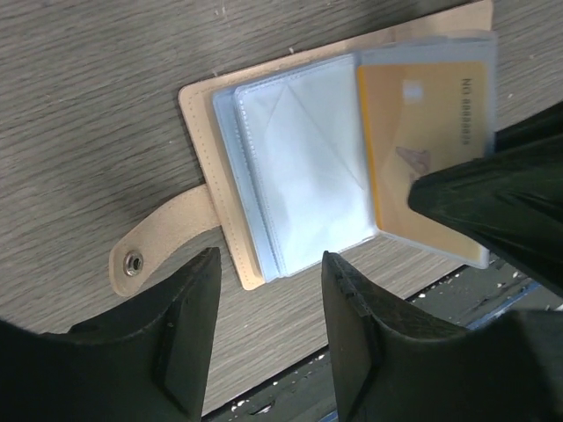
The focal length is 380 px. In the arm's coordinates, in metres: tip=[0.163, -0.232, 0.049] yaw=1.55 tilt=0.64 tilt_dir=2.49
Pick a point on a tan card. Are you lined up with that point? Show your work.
Tan card: pixel (425, 112)
Spot straight below the gripper: (238, 225)
Error right in the image ≈ 0.066 m
Error up in the image ≈ 0.053 m
Image right, in the arm's axes = (cos(yaw), sin(yaw)) = (cos(1.55), sin(1.55)) = (0.021, 1.000)
Image up, in the arm's axes = (-sin(yaw), cos(yaw)) = (-1.000, 0.021)
Move = error right × image right + error up × image up = 0.066 × (0.021, 1.000) + 0.053 × (-1.000, 0.021) = (-0.052, 0.067) m
Target = tip + move = (0.163, -0.232) + (-0.052, 0.067) = (0.111, -0.165) m
Distance to move = √((-0.052)² + 0.067²) = 0.085 m
Lined up (within 0.02 m)? 0.085 ≥ 0.02, so no
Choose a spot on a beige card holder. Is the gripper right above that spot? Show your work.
Beige card holder: pixel (205, 208)
Spot straight below the gripper: (238, 225)
Error right in the image ≈ -0.014 m
Error up in the image ≈ 0.010 m
Image right, in the arm's axes = (cos(yaw), sin(yaw)) = (cos(1.55), sin(1.55)) = (0.021, 1.000)
Image up, in the arm's axes = (-sin(yaw), cos(yaw)) = (-1.000, 0.021)
Move = error right × image right + error up × image up = -0.014 × (0.021, 1.000) + 0.010 × (-1.000, 0.021) = (-0.010, -0.014) m
Target = tip + move = (0.163, -0.232) + (-0.010, -0.014) = (0.153, -0.246) m
Distance to move = √((-0.010)² + (-0.014)²) = 0.017 m
Lined up (within 0.02 m)? 0.017 < 0.02, so yes
